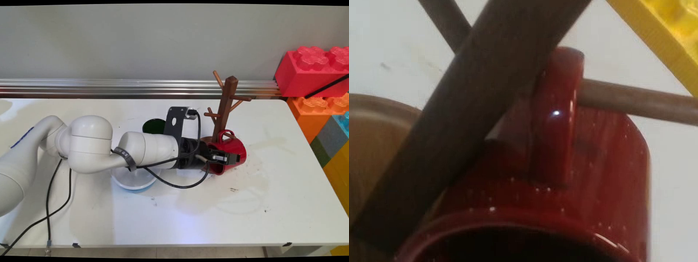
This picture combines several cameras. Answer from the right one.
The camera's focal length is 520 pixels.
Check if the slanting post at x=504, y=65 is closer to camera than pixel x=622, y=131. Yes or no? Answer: Yes
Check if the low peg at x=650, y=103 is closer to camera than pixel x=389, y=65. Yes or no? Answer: Yes
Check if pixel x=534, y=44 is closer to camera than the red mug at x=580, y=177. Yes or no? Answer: Yes
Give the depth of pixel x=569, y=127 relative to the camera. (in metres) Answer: 0.162 metres
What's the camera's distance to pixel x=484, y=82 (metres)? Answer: 0.164 metres
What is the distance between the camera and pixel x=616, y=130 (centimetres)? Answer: 20.8 centimetres
